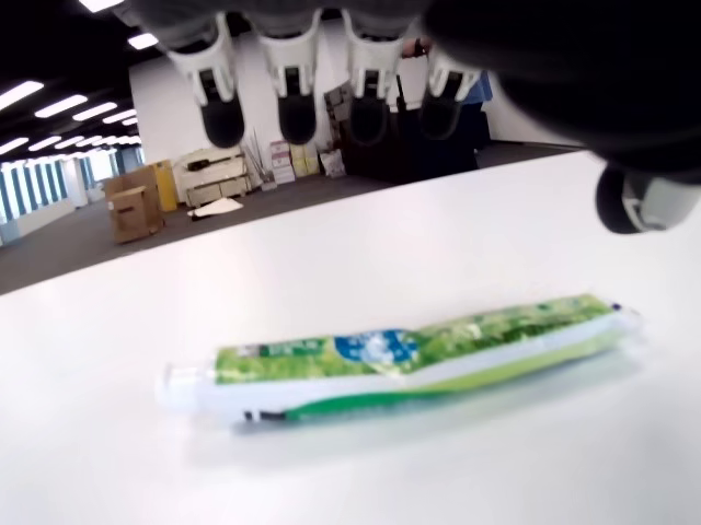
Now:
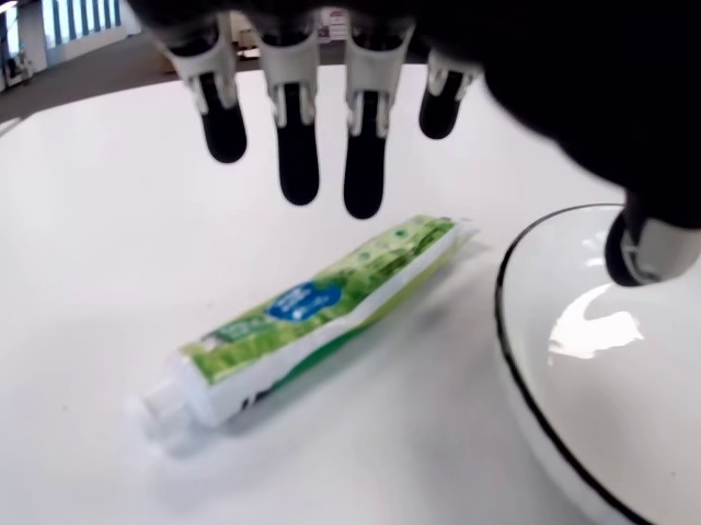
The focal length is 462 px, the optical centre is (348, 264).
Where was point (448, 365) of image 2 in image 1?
out of view
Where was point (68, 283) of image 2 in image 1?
out of view
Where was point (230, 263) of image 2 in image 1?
out of view
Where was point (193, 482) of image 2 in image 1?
out of view
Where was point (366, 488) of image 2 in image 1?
out of view
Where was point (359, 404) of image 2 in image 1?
out of view
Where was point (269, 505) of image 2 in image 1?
out of view
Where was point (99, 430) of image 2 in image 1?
out of view
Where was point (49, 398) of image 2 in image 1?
out of view
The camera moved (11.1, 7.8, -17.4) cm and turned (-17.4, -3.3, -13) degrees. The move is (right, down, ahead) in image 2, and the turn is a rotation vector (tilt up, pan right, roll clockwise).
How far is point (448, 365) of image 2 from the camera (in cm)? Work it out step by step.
In image 1: out of view, so can't triangulate
Depth: about 16.0 cm
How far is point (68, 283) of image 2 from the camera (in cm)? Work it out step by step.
In image 1: out of view, so can't triangulate
Depth: about 20.4 cm
